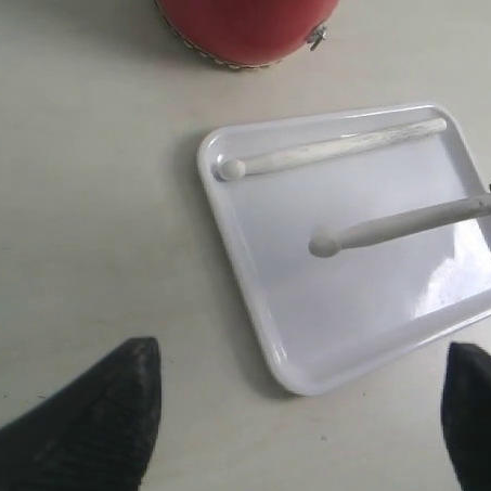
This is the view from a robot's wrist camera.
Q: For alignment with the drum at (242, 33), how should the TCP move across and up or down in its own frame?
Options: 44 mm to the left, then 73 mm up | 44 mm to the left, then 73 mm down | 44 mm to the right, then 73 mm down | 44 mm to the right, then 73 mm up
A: 44 mm to the left, then 73 mm up
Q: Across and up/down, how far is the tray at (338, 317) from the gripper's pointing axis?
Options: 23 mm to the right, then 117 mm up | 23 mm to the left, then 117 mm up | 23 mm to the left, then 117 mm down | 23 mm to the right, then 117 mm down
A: 23 mm to the right, then 117 mm down
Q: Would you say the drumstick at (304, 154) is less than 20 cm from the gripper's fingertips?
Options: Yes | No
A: No
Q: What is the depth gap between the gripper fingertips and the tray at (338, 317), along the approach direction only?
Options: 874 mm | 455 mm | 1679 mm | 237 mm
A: 237 mm
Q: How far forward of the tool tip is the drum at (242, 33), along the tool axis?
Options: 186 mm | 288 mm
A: 288 mm
